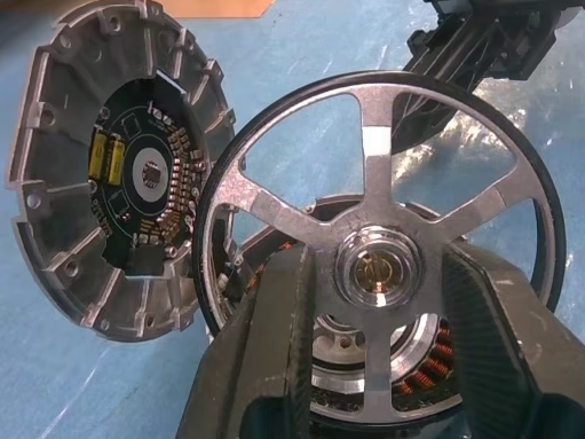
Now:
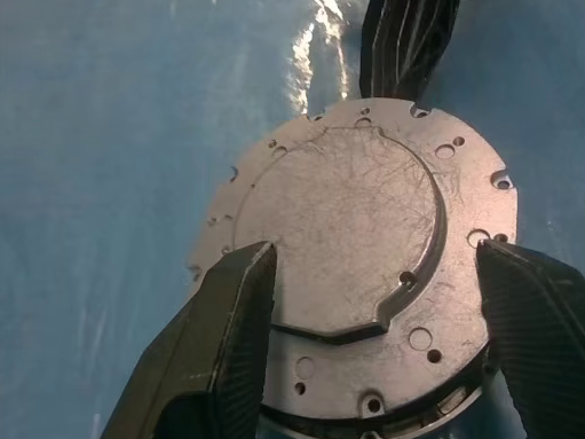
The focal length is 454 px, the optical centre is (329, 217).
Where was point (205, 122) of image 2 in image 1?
[272, 165]
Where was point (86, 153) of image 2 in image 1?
hidden
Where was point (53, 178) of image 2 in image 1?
hidden
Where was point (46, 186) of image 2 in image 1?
hidden
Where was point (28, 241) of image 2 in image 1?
hidden
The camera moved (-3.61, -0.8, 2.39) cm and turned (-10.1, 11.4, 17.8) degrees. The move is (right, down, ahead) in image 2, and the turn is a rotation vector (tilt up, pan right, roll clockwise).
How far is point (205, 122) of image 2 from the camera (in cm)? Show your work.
In image 1: (272, 165)
Lens distortion: small
With the camera's turn undone = (272, 165) rotated by (10.1, -11.4, -17.8) degrees = (147, 114)
Disparity in x = 147 - 205 = -58 px
Pixels from centre = 147 - 329 = -182 px
Depth = (focal length * move right - pixels from centre * move ahead) / disparity = (454 * (-3.61) - (-182) * 2.39) / (-58) = (-1638.94 - (-434.98)) / (-58) = -1203.96 / (-58) = 20.8 cm
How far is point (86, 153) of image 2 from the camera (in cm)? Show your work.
In image 1: hidden, so can't triangulate
Estimated depth ≈ 21.0 cm
